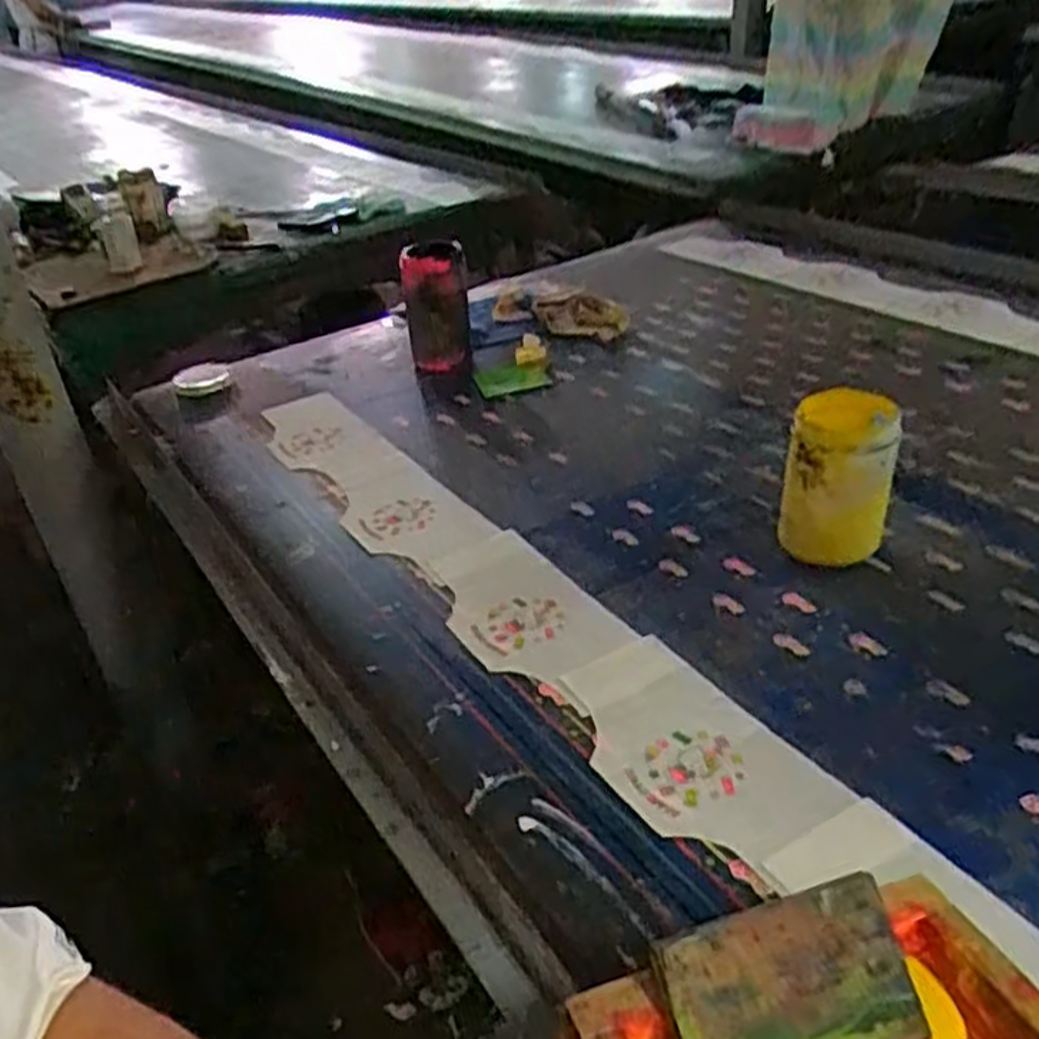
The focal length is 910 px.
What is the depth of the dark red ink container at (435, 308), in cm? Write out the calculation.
Opposite edges: (430, 241), (444, 376)
True size: about 20.7 cm
Apparent size = sqrt((444 - 430)^2 + (376 - 241)^2) = 136 px
Depth = focal length * true size / apparent size = 910 * 20.7 / 136 = 138.5 cm
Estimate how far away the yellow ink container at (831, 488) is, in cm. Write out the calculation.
Opposite edges: (853, 388), (825, 567)
True size: about 17.3 cm
Apparent size = sqrt((853 - 825)^2 + (567 - 388)^2) = 181 px
Depth = focal length * true size / apparent size = 910 * 17.3 / 181 = 87.0 cm
